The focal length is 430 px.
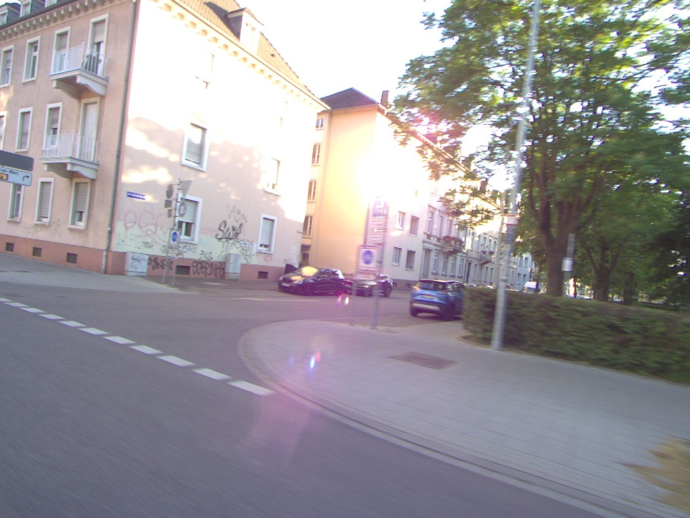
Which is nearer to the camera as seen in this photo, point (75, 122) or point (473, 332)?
point (473, 332)

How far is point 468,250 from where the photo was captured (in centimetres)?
4977

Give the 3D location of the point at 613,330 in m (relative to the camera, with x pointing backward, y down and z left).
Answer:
(-9.32, 1.53, -5.97)

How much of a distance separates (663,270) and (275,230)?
62.5ft

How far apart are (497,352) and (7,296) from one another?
11.0m

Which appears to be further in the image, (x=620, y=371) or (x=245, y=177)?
(x=245, y=177)

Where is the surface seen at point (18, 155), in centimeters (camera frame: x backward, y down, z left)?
(-2192, -504, 1652)

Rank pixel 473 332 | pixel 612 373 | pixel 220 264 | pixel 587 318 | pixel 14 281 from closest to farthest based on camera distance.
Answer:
pixel 612 373, pixel 587 318, pixel 473 332, pixel 14 281, pixel 220 264

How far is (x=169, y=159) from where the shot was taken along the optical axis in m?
19.0

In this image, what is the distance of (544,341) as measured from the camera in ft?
30.8

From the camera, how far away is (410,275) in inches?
1513

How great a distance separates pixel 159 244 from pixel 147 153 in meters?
3.75

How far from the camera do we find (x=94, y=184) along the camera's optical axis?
18185 mm

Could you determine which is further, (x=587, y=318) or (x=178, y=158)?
(x=178, y=158)

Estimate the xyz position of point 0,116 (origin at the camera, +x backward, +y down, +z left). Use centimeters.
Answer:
(-2313, -726, 1833)

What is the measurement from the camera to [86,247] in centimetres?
1816

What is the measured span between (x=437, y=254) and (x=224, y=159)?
88.4 ft

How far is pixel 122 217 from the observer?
17.4 metres

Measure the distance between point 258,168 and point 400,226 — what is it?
16.1 meters

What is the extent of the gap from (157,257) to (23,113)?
11.1 m

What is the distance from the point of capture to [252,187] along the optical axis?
2352 centimetres

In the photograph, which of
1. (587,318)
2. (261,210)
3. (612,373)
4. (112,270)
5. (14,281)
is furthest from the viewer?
(261,210)

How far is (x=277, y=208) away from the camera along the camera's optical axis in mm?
25415
